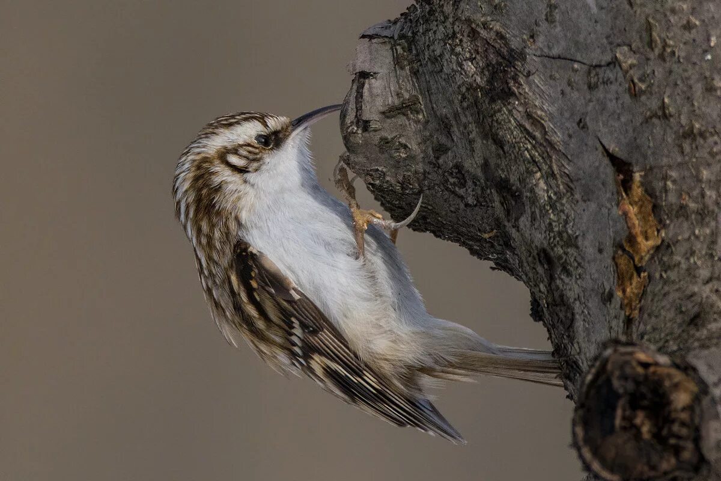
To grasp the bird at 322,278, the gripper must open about 4 cm.
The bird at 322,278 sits 25 cm from the camera.
